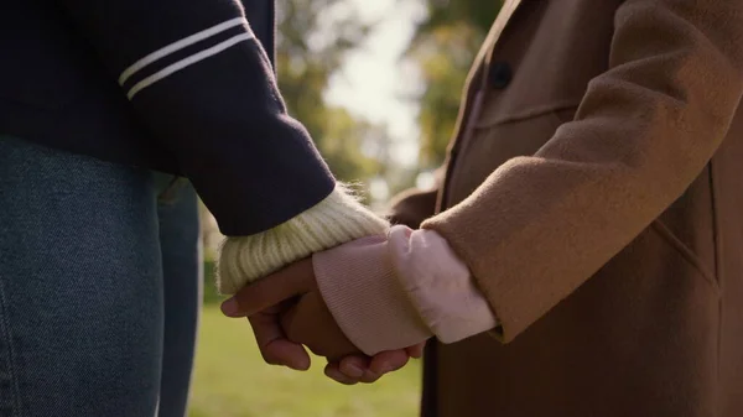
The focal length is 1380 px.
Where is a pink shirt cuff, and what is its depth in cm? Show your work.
Location: (400, 291)
Edges: (316, 275), (489, 308)
Apparent size = sqrt((489 - 316)**2 + (308 - 275)**2) = 176 px
Physical size ~ 12.4 cm
Depth = focal length * physical size / apparent size = 1380 * 12.4 / 176 = 97.2 cm
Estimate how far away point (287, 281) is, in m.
0.987
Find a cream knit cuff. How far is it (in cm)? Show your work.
Location: (295, 240)
Edges: (217, 274), (368, 209)
Apparent size = sqrt((368 - 217)**2 + (274 - 209)**2) = 164 px
Physical size ~ 11.6 cm
Depth = focal length * physical size / apparent size = 1380 * 11.6 / 164 = 97.6 cm
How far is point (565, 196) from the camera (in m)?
0.934
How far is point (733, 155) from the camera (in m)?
1.031
